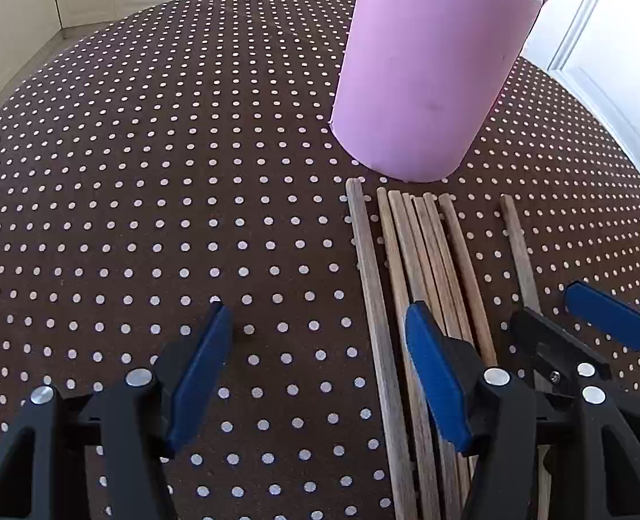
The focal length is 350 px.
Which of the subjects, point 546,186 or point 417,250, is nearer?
point 417,250

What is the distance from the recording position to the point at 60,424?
5.7 centimetres

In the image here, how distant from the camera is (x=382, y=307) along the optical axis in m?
0.136

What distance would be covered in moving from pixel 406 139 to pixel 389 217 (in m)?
0.037

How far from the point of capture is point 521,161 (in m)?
0.200

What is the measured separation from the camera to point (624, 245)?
0.595ft

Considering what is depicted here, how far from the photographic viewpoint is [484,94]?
0.422 feet

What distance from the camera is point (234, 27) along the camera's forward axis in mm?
235

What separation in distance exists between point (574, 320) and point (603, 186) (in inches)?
5.50

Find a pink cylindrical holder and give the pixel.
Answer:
[431,67]

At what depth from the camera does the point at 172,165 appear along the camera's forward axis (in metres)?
0.161

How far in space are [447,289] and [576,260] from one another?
10.2 centimetres

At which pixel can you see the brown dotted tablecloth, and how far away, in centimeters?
(145, 153), 16.2 centimeters

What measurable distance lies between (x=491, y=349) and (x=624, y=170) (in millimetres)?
265

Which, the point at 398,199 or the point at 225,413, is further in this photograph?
the point at 398,199

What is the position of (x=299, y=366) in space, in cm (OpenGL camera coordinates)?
(-0.8, -3.9, -12.7)

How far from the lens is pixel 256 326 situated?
5.20 inches

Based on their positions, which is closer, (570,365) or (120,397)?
(120,397)

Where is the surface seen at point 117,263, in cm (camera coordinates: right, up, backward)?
(-8.6, -0.3, -13.4)
